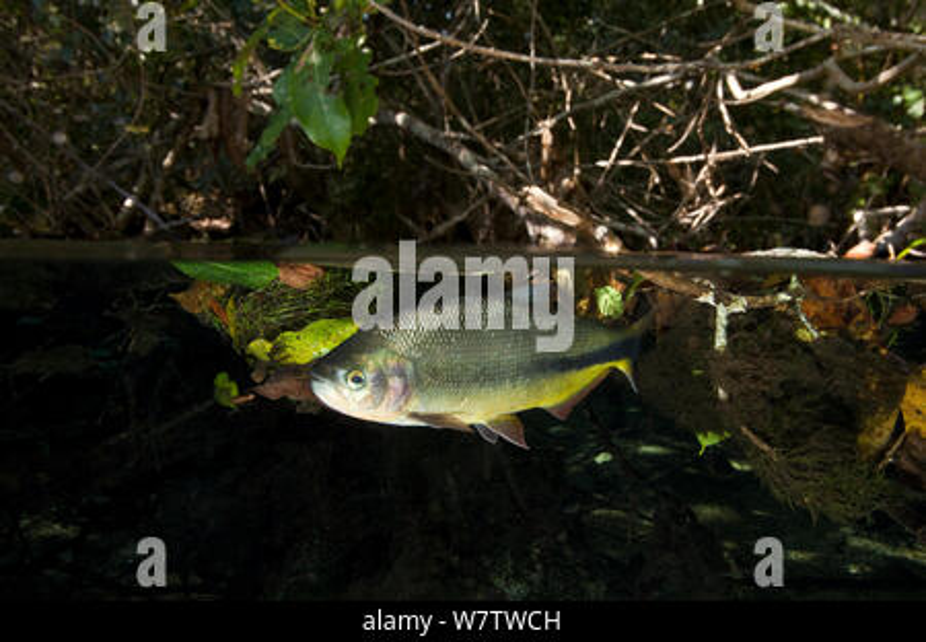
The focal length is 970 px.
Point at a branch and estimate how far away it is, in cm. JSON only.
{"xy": [501, 188], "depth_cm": 158.5}
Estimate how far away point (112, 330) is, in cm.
79.0
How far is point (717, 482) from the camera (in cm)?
78.4
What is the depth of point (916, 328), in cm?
81.9
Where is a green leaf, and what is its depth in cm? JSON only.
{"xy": [319, 105], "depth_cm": 96.4}
